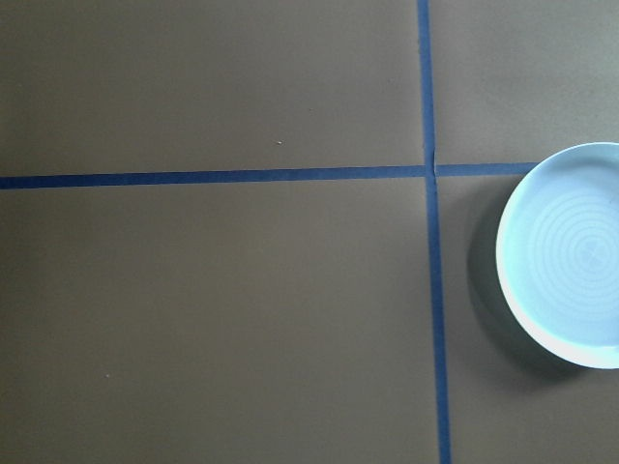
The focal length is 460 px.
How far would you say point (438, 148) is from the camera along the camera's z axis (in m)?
0.39

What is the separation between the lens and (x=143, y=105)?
387 mm

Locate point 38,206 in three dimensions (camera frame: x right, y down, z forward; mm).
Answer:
(-227, -29, 382)

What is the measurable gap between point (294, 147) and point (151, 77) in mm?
136

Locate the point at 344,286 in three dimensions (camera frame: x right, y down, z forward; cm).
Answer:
(3.0, 3.9, 38.3)

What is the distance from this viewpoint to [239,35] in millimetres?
390

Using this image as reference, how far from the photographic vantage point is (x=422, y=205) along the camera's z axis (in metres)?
0.39

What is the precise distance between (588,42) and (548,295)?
0.22m

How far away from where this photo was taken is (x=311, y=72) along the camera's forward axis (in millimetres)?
390

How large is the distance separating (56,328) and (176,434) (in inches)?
5.26

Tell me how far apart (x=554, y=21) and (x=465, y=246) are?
8.27 inches

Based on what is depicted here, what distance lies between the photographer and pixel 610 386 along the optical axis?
38.1cm

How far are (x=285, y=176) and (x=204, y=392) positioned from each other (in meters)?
0.19

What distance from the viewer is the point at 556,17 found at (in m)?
0.39

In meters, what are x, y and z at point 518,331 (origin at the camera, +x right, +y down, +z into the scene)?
(0.177, 0.076, 0.382)

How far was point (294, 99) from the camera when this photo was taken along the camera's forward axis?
0.39 metres

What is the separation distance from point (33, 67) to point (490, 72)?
0.39m

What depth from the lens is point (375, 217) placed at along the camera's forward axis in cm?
38.5
